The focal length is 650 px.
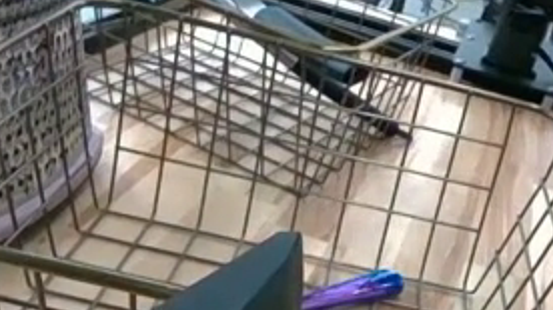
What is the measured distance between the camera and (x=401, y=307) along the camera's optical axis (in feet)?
1.250

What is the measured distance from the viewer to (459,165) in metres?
0.555

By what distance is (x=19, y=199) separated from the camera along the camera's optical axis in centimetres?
38.2

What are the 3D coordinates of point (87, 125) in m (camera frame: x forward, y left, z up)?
(0.433, 0.116, 0.019)

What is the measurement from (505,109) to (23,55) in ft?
1.642

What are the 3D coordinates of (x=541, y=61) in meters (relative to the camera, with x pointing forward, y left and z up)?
(0.740, -0.318, 0.114)

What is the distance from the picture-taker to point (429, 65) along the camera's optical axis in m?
0.762

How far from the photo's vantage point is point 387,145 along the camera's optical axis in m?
0.566

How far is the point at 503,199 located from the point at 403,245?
127mm

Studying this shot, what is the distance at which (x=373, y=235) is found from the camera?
1.454 feet

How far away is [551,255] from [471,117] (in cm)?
23.0

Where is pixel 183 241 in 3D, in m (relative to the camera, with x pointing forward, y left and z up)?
(0.414, 0.055, -0.053)

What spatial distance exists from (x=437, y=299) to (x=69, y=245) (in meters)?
0.220

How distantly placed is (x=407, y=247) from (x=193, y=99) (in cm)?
24.7

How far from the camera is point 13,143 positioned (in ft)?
1.211

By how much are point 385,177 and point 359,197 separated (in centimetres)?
4.2

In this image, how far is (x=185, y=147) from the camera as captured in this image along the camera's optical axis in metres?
0.516

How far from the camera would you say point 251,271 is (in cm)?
9.2
